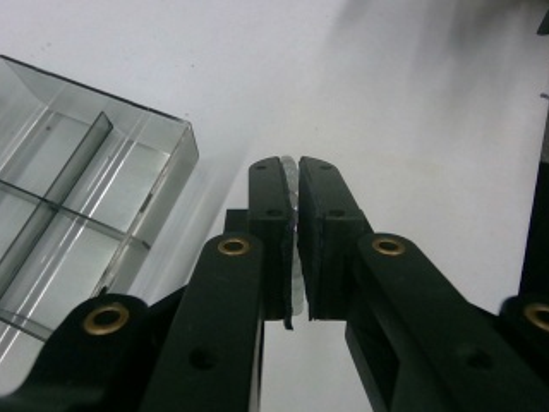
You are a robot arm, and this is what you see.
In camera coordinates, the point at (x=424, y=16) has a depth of 28.1 cm.
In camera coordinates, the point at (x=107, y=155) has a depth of 22.7 cm.
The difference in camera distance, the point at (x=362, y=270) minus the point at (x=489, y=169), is -16.0 cm.
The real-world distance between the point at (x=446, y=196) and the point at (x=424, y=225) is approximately 2.5 cm.
